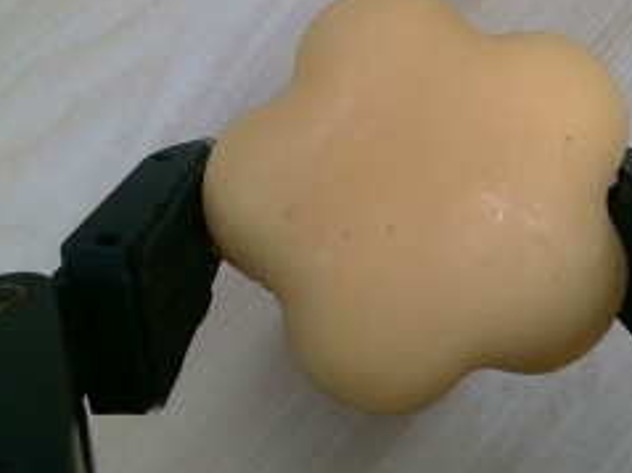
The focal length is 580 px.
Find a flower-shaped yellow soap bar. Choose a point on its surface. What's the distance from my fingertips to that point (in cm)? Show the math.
Where the fingertips would meet: at (416, 192), depth ~ 11.2 cm
Flower-shaped yellow soap bar: at (408, 183), depth ~ 7.8 cm
Ahead = object depth - fingertip depth = 7.8 - 11.2 = -3.4 cm
Right of the fingertips ~ -0.4 cm
Down from the fingertips ~ -0.2 cm
Distance = sqrt(ahead**2 + right**2 + down**2) = sqrt((-3.4)**2 + (-0.4)**2 + (-0.2)**2) = 3.4 cm
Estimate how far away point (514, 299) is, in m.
0.075
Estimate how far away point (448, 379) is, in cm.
7.6
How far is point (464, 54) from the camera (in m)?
0.083
